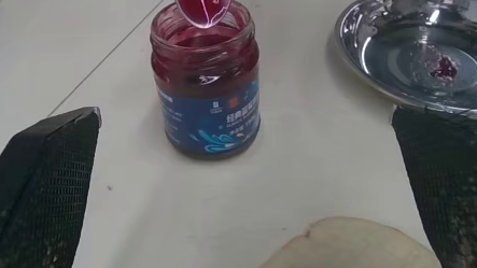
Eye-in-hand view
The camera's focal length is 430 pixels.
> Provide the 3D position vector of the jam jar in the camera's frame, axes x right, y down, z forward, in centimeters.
(-0.2, -0.7, 19.7)
